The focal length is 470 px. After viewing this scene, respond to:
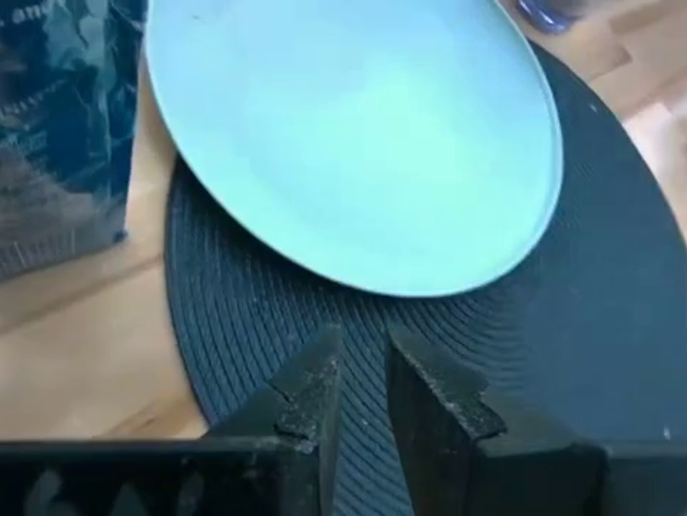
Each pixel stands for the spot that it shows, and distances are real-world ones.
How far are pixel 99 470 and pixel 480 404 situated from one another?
0.05 meters

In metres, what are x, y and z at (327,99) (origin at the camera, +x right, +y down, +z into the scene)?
(-0.009, -0.087, 0.257)

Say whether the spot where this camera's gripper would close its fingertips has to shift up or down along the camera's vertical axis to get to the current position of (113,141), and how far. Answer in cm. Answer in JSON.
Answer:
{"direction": "up", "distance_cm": 5.4}

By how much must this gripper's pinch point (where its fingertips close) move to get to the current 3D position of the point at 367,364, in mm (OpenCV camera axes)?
(6, 32, 117)

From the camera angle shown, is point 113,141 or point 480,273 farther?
point 480,273

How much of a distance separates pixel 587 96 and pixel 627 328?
0.18 meters

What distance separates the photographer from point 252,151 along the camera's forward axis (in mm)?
221

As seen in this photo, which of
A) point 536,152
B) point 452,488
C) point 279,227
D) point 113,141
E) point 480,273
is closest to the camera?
point 452,488

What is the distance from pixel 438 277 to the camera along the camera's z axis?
0.24 m

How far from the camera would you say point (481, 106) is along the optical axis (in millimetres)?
306

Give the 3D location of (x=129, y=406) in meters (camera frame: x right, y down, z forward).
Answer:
(-0.085, 0.059, 0.180)

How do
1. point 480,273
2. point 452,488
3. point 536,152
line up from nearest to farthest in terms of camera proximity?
point 452,488 → point 480,273 → point 536,152

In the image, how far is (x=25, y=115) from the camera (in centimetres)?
10.5

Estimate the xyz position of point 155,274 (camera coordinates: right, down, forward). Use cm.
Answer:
(-8.2, 0.7, 19.8)

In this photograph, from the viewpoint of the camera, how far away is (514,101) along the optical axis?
1.040 ft

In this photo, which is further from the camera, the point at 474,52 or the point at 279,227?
the point at 474,52

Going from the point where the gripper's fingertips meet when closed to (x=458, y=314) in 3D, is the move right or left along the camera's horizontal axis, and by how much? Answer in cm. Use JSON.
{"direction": "right", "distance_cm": 5.8}

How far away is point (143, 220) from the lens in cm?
20.2

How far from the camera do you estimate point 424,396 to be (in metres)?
0.08

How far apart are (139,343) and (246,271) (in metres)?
0.06

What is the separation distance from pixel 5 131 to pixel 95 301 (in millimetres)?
95

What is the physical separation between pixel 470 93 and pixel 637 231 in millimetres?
163

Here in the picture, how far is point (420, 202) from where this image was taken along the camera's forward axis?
0.26 m

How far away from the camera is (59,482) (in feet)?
0.12

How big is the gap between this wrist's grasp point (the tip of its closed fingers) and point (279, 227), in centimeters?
11.2

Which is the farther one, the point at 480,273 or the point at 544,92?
the point at 544,92

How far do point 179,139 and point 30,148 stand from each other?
0.308 feet
